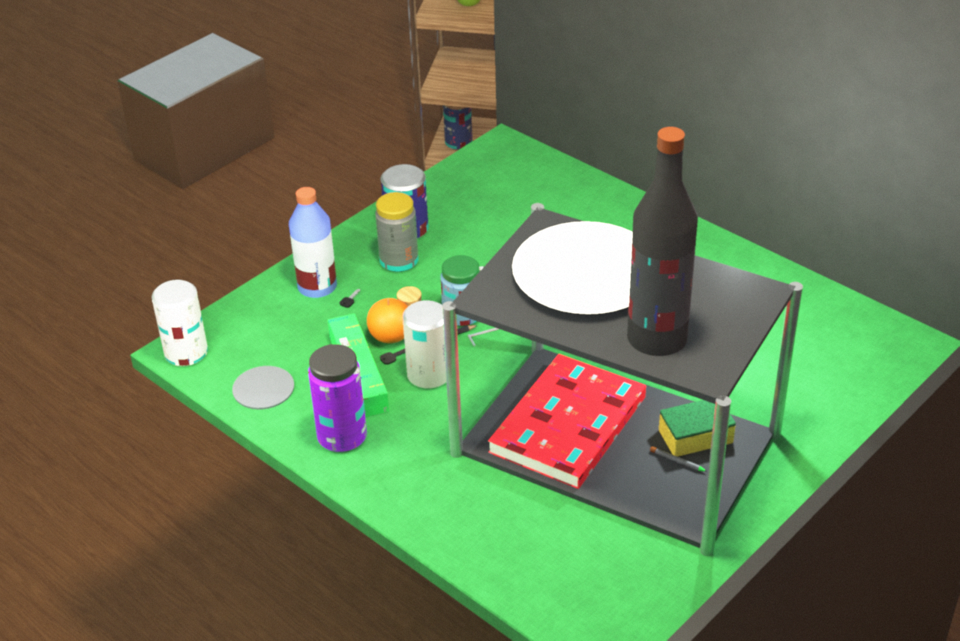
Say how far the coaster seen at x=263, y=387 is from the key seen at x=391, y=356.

0.6ft

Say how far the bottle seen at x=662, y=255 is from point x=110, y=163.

9.2ft

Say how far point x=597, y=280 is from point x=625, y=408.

0.8ft

